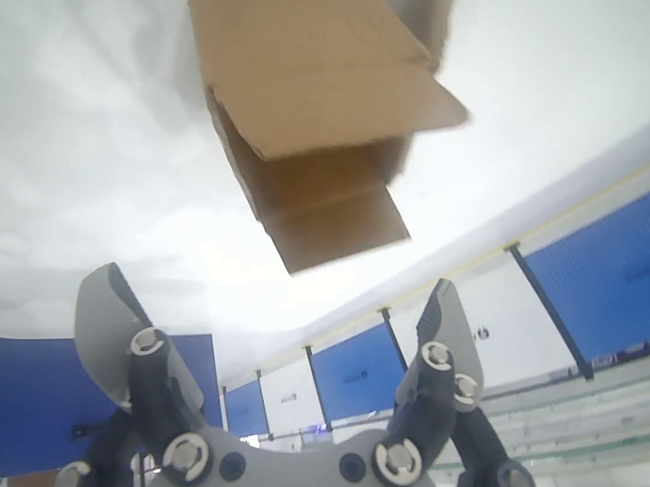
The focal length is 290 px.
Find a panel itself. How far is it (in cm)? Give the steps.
Position in the image: (358, 374)
Endpoints: (349, 338), (369, 412)
Span in the image = √((369 − 349)² + (412 − 338)²) = 77 px
True span ≈ 92.5 cm
Depth = focal length × true span ÷ span in the image = 290 × 92.5 ÷ 77 = 348.4 cm
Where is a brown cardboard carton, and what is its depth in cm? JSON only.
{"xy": [319, 83], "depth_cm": 9.4}
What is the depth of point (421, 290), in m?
3.243
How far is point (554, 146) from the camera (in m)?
0.294
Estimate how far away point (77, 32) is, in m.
0.125
